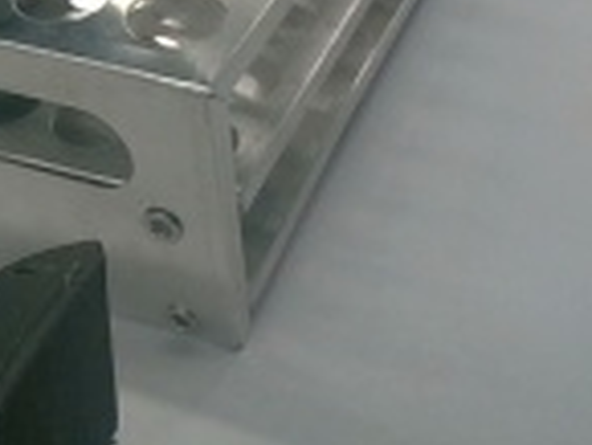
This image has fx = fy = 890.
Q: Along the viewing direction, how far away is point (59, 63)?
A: The depth is 16 cm.
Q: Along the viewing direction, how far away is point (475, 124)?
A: The depth is 26 cm.
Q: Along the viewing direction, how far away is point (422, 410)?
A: The depth is 19 cm.
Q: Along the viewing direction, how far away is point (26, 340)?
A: The depth is 8 cm.
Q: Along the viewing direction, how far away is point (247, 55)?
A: The depth is 16 cm.
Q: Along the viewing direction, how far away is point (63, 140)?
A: The depth is 19 cm.
